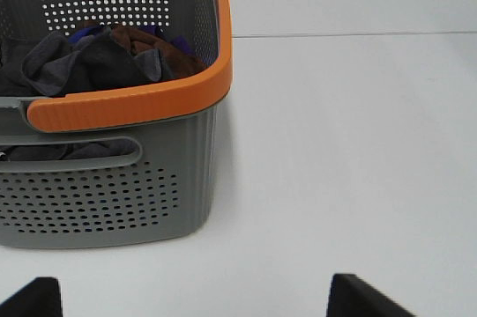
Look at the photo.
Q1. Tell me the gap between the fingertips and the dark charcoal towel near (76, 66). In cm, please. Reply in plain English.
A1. The gap between the jaw tips and the dark charcoal towel near (76, 66) is about 33.2 cm.

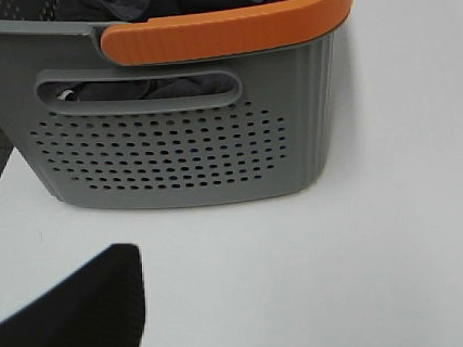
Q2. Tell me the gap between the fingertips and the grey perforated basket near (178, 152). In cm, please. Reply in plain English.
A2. The gap between the jaw tips and the grey perforated basket near (178, 152) is about 26.7 cm.

